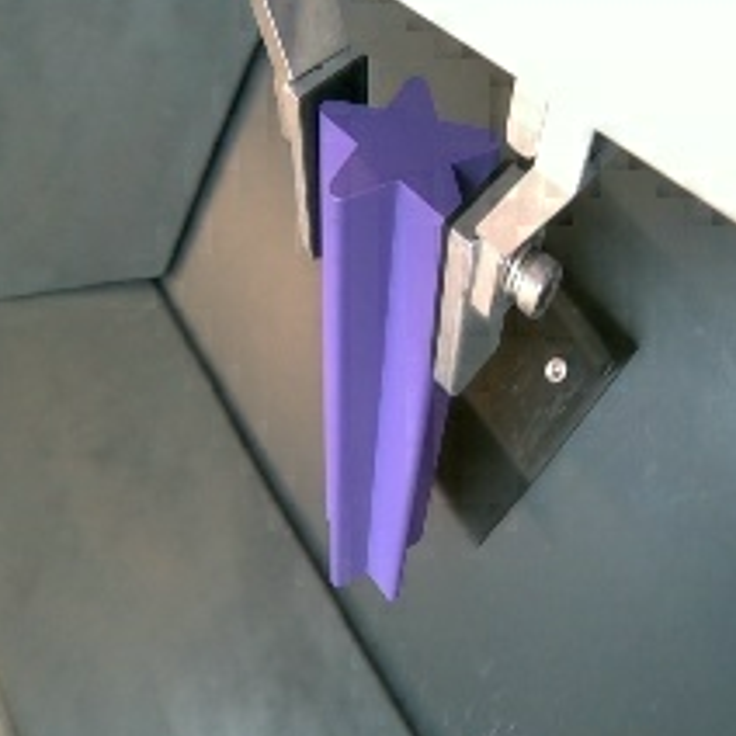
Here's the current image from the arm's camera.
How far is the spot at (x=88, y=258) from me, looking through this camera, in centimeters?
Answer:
It's 44.4cm away.
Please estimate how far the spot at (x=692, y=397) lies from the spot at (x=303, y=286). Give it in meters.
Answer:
Estimated: 0.242m.
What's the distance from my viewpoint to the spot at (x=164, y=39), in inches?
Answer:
Approximately 14.8in.
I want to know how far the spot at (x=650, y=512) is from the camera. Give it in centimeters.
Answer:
About 27.1cm from the camera.
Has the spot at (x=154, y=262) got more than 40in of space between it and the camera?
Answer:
Nope
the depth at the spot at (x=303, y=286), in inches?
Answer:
Around 15.0in.
